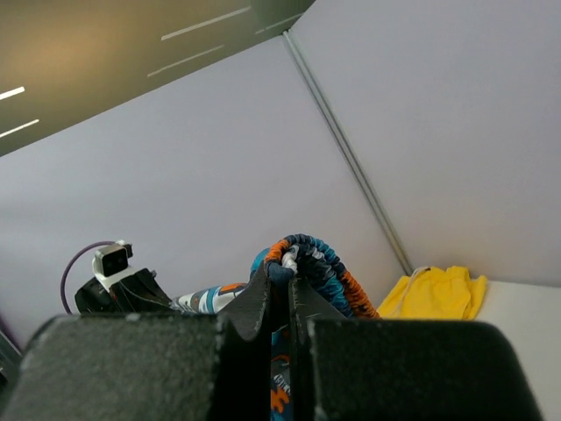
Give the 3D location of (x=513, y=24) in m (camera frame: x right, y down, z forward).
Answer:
(0.424, -0.352, 0.603)

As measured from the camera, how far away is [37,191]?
78.2 centimetres

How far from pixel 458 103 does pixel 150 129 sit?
0.741 meters

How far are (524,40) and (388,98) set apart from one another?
326 mm

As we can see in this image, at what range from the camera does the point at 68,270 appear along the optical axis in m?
0.797

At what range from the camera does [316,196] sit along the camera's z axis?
1.078 m

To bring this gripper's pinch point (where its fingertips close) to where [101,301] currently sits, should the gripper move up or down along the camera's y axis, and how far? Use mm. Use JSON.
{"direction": "down", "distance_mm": 109}

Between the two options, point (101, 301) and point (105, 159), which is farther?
point (105, 159)

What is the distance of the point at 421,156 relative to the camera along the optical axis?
3.025 ft

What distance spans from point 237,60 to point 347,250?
66.5 cm

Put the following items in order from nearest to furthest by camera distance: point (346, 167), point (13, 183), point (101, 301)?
point (101, 301)
point (13, 183)
point (346, 167)

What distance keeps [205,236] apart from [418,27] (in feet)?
2.321

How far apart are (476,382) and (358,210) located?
45.35 inches

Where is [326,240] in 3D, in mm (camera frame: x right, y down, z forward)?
(149, 71, 1092)

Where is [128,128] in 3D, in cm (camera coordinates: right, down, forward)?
(-37.6, -22.5, 86.1)

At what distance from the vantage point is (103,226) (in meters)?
0.831

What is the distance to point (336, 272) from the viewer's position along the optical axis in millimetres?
149

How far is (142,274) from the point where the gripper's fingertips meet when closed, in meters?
0.457

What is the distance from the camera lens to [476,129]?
2.509 ft

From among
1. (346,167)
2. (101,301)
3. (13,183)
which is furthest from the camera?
(346,167)

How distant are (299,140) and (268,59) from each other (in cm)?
25.3

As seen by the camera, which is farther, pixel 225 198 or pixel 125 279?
pixel 225 198

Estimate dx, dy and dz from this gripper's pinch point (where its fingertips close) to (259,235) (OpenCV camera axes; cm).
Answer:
(-5.6, 3.2, 84.4)

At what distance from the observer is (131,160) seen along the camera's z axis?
86.1 cm

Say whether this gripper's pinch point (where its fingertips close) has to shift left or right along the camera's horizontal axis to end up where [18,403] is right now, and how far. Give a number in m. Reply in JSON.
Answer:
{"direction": "left", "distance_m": 0.022}

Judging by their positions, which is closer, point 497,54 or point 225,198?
point 497,54

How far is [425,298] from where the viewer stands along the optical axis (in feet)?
3.287
